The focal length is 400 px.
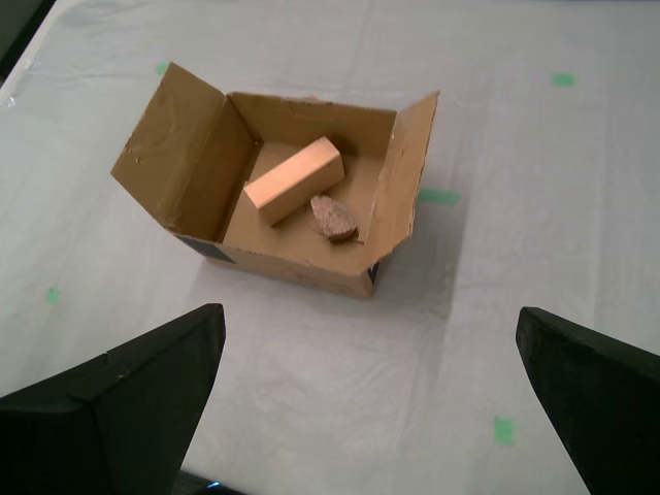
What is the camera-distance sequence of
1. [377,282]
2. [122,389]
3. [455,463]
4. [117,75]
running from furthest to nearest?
1. [117,75]
2. [377,282]
3. [455,463]
4. [122,389]

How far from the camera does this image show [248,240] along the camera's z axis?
544mm

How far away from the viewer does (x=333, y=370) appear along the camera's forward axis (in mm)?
469

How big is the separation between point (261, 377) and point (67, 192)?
453 mm

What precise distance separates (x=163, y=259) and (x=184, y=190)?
13.7 cm

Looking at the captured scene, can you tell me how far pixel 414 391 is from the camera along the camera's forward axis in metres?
0.45

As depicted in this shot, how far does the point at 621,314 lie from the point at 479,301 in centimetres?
15.1

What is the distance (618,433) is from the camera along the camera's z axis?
73 millimetres

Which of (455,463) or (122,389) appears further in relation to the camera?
(455,463)

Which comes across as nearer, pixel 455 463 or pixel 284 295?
pixel 455 463

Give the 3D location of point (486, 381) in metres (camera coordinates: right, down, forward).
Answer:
(0.162, 0.143, 0.437)

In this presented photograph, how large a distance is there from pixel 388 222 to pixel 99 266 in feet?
1.46

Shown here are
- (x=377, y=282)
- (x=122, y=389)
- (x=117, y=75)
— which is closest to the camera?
(x=122, y=389)

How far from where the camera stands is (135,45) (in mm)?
740

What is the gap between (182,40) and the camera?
0.72 metres

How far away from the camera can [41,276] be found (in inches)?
23.11

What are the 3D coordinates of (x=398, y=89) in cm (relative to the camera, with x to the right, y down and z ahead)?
(9.1, -24.3, 60.0)

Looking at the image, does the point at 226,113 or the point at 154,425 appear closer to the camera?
the point at 154,425

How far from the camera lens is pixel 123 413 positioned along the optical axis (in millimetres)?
64

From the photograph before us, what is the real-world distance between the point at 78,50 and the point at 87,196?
1.146ft

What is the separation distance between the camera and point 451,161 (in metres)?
0.54

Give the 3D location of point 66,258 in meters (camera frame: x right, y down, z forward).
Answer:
(-0.405, 0.011, 0.591)

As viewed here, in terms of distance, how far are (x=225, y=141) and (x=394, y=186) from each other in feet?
0.85
